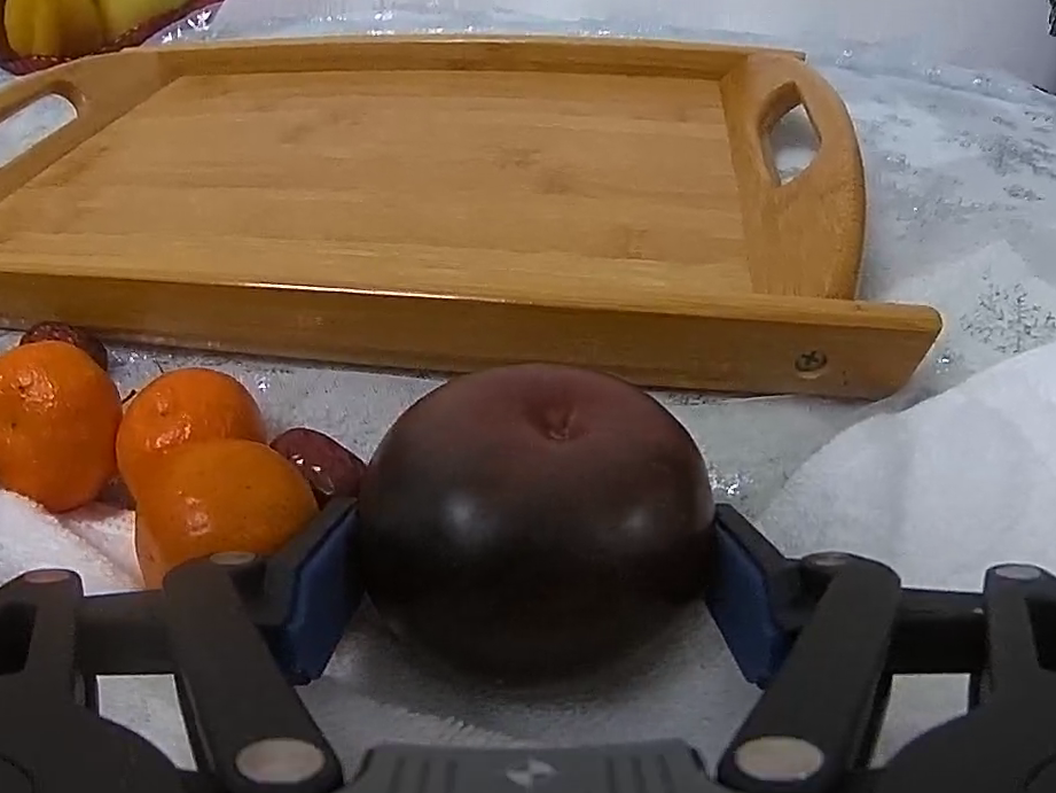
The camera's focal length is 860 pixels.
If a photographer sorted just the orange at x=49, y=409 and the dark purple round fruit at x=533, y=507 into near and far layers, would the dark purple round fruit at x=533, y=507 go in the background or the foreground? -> the foreground
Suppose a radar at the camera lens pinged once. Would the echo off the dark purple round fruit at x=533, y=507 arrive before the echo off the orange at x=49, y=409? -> yes
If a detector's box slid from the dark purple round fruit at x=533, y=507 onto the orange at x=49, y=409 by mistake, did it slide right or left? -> left
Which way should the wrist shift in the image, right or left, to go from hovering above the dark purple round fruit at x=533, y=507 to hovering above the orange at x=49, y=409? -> left
